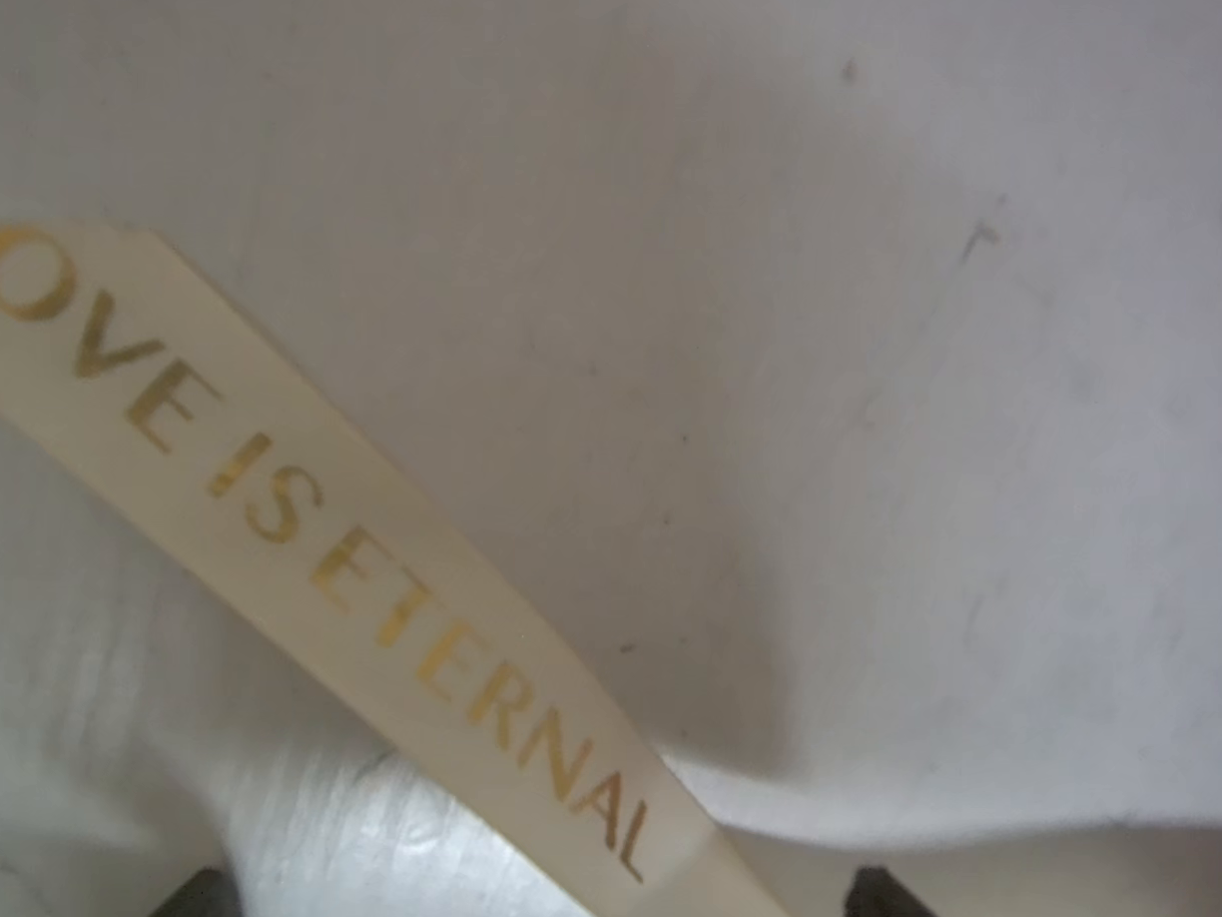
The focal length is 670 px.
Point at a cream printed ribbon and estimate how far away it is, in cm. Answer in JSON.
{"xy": [71, 318], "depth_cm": 7.6}
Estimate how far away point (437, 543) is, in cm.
9.0
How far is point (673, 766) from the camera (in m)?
0.106
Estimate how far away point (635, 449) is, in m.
0.092
